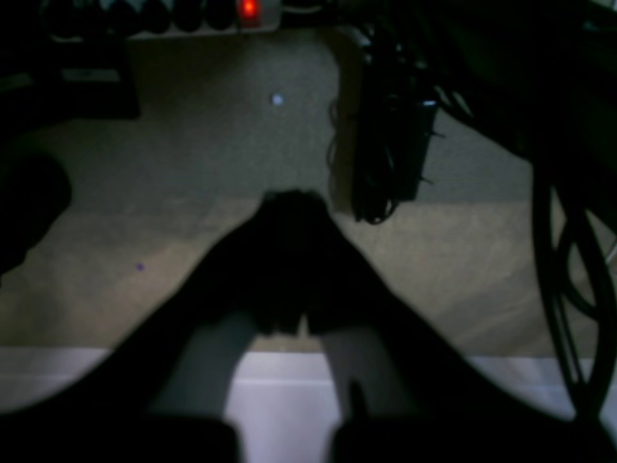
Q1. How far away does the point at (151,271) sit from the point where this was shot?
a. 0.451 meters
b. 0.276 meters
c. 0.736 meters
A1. a

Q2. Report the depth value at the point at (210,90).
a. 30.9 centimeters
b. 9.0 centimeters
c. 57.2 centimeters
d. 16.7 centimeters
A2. a

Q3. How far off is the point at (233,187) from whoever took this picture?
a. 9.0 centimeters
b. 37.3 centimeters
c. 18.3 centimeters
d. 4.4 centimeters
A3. b

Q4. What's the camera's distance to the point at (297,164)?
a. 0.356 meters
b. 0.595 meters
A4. a

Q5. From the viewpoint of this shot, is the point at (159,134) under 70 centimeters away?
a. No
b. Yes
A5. b

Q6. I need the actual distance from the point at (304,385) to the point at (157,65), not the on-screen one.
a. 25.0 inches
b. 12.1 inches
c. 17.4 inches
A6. c

